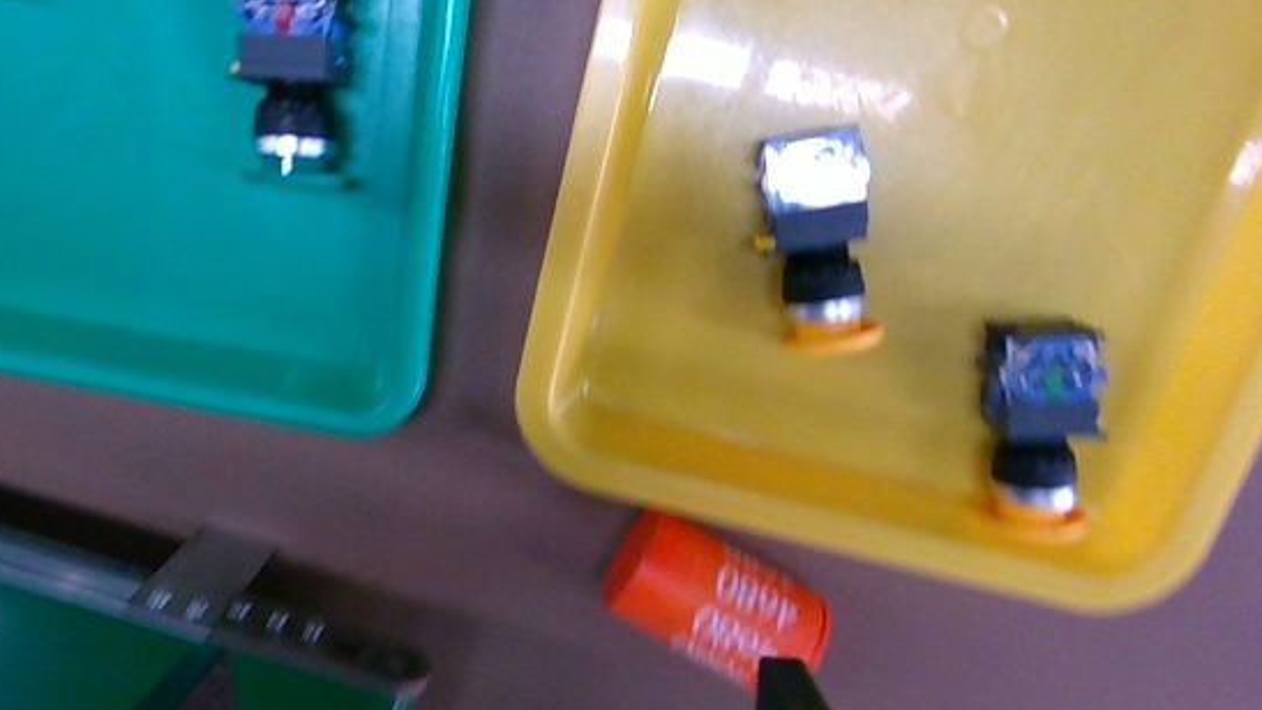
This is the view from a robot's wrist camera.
Q1. Width across the orange cylinder at column 727, row 609, please. Report lengths in cm.
A1. Close to 4.4 cm.

Q2. Camera distance of the orange cylinder at column 727, row 609? Report lengths in cm.
A2. Estimated at 34.6 cm.

Q3. Could you tell me how long the orange cylinder at column 727, row 609 is in the real world? Report lengths in cm.
A3. close to 9.0 cm

